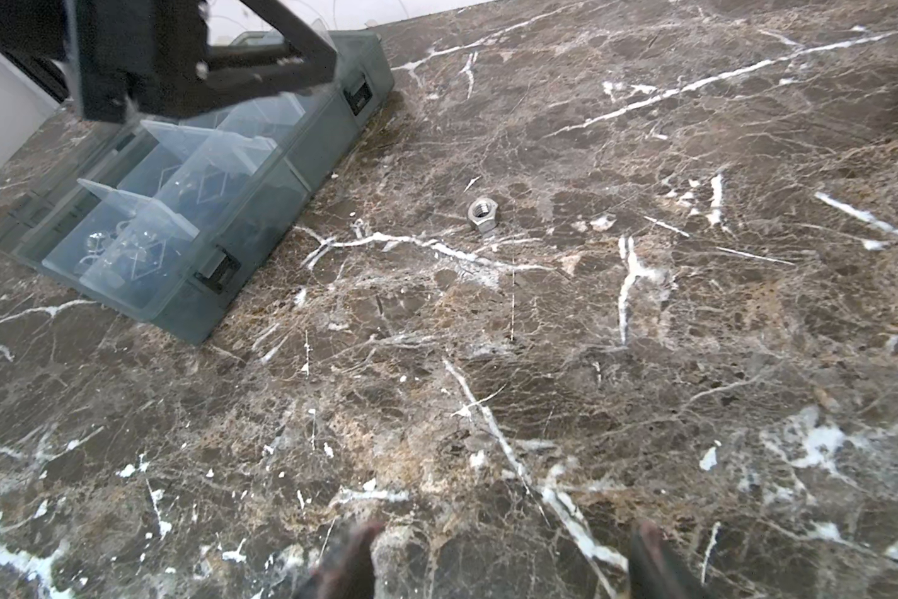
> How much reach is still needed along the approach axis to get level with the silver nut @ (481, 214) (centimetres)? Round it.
roughly 24 cm
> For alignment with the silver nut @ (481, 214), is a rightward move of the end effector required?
no
